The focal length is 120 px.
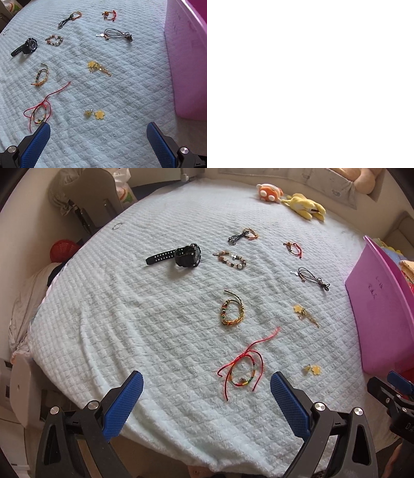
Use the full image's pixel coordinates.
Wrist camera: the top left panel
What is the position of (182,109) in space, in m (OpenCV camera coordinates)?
(0.154, 0.046, 0.198)

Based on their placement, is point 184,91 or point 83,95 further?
point 83,95

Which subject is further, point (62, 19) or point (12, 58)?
point (62, 19)

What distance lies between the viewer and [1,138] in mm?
240

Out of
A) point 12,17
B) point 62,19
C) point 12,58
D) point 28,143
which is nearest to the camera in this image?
point 28,143

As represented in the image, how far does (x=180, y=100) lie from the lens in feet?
0.679

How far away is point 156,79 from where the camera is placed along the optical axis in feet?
0.903

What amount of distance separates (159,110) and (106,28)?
300mm

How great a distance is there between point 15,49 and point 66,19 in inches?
10.49

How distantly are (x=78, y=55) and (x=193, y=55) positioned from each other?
11.29 inches

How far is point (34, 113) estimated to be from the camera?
0.272 meters

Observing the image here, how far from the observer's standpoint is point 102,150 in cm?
21.5

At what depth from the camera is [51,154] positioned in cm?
21.9

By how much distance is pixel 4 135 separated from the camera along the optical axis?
0.246 metres

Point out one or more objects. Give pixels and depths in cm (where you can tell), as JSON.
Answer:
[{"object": "red string bracelet", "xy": [40, 112]}, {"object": "black watch", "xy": [25, 47], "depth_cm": 36.5}, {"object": "black cord necklace", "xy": [117, 34]}]

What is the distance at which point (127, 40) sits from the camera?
0.345 m

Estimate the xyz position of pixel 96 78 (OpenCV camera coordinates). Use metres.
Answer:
(-0.016, -0.013, 0.296)

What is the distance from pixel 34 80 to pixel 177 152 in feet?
1.217
